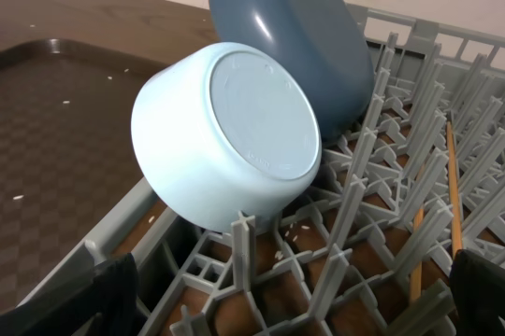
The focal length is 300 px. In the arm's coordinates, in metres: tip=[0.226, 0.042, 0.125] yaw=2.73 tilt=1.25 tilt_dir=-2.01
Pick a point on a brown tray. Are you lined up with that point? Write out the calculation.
Brown tray: pixel (69, 167)
Spot straight below the gripper: below the image
Offset right in the image ≈ -0.203 m
Offset up in the image ≈ 0.158 m
Image right, in the arm's axes = (cos(yaw), sin(yaw)) = (cos(2.73), sin(2.73)) = (-0.916, 0.400)
Image up, in the arm's axes = (-sin(yaw), cos(yaw)) = (-0.400, -0.916)
Move = offset right × image right + offset up × image up = -0.203 × (-0.916, 0.400) + 0.158 × (-0.400, -0.916) = (0.123, -0.226) m
Goal = tip + move = (0.226, 0.042) + (0.123, -0.226) = (0.349, -0.184) m
Length of the move = √(0.123² + (-0.226)²) = 0.257 m
Lined up (within 0.02 m)? 0.257 ≥ 0.02, so no
